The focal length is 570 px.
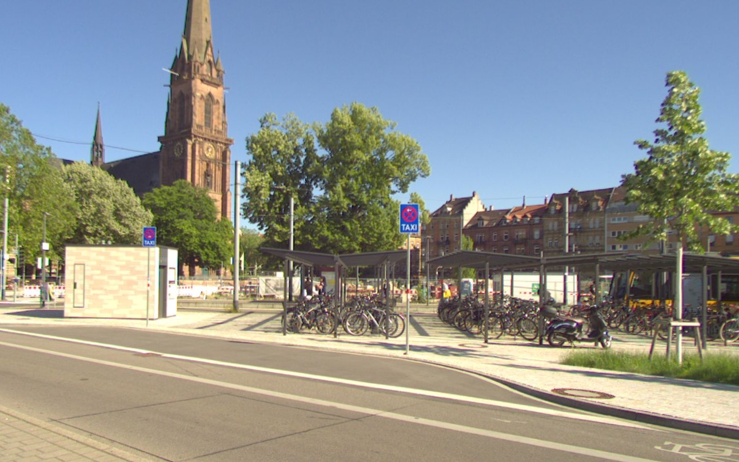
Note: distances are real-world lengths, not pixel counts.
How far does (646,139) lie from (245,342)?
32.8 feet

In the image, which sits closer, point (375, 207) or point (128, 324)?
point (128, 324)

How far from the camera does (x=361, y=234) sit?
188 ft

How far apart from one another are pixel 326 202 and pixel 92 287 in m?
38.4

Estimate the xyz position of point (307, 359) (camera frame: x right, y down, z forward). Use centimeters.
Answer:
(-128, 255, 1142)

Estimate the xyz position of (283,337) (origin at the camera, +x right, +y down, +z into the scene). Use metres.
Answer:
(-2.55, 3.03, 16.46)

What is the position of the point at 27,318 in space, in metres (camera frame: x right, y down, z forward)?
(-14.24, 3.51, 22.03)

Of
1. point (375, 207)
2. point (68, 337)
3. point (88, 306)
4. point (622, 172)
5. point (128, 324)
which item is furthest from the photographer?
point (375, 207)

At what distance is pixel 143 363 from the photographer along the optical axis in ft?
34.1

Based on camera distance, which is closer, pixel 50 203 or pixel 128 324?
pixel 128 324

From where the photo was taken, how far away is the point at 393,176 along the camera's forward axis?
59123mm

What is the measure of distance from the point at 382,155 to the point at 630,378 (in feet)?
171

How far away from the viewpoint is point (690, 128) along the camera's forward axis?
1227 centimetres

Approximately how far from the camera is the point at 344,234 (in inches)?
2372

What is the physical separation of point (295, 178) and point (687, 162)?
55920mm

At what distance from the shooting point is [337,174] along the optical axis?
197ft

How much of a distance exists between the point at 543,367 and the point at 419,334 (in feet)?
23.7

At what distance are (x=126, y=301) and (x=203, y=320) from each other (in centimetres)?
337

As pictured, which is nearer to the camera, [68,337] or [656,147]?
[656,147]

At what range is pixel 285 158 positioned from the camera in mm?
63747

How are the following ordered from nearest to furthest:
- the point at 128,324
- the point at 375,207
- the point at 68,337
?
the point at 68,337 → the point at 128,324 → the point at 375,207

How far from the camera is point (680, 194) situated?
479 inches

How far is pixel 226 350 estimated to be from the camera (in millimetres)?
12681
